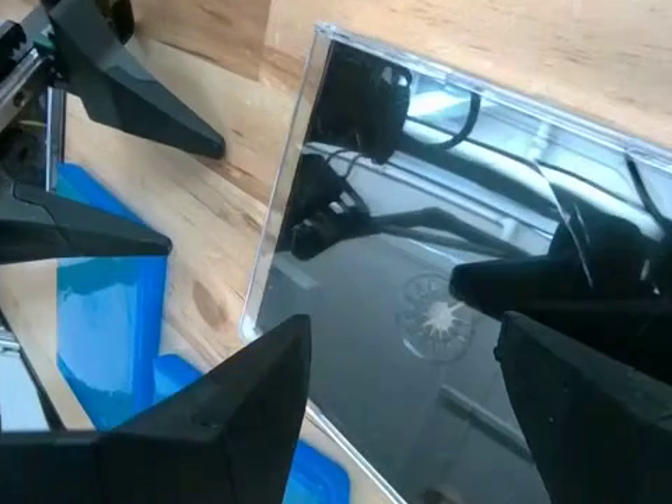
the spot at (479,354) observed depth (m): 0.126
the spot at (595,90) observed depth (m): 0.099
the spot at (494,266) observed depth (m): 0.120
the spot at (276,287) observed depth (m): 0.186
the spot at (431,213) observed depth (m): 0.131
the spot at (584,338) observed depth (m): 0.105
